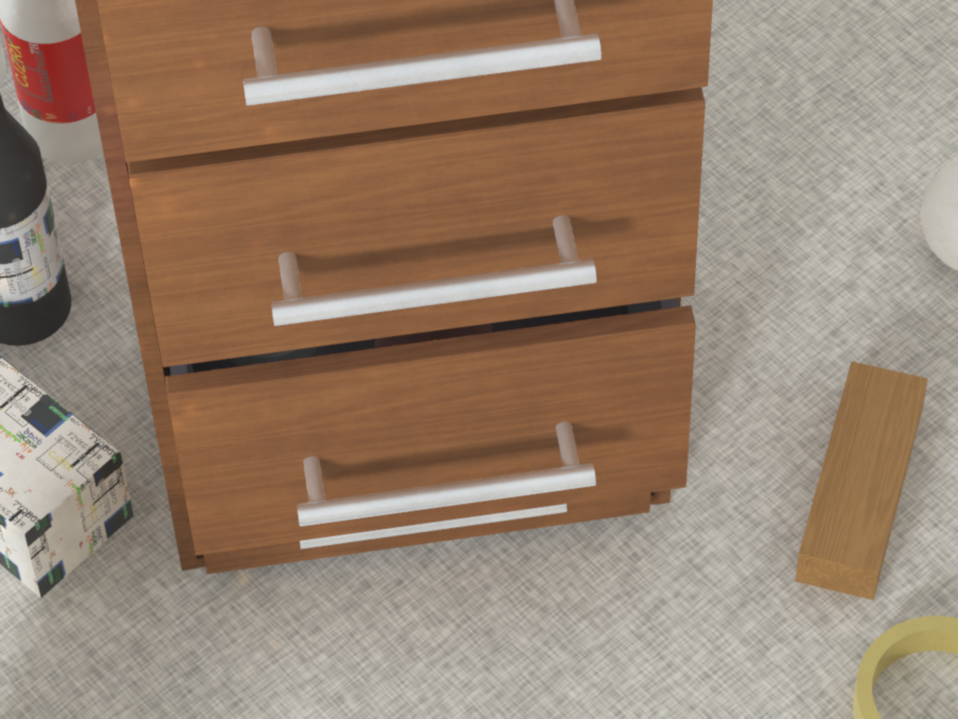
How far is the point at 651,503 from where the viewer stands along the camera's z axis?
72.98 inches

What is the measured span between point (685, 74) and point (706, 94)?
63.7cm

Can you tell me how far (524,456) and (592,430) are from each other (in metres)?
0.038

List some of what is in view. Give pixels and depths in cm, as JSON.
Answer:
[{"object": "block", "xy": [861, 480], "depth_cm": 182.4}]

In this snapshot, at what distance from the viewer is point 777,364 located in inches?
75.12

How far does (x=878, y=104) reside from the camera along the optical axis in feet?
6.619

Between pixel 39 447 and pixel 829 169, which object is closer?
pixel 39 447

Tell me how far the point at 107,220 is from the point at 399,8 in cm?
68.0

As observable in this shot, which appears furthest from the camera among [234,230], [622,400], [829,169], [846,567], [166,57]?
[829,169]

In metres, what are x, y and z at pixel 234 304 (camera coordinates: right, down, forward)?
(-0.112, -0.025, 1.484)

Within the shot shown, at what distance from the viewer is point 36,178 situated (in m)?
1.824

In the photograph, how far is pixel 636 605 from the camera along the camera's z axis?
71.55 inches

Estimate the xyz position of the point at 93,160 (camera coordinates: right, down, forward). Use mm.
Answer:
(-239, -123, 2005)

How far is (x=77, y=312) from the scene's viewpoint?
1940 millimetres

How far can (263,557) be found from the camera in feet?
5.957

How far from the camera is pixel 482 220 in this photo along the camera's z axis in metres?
1.460

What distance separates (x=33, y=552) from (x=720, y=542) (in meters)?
0.387

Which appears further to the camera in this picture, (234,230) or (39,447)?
(39,447)
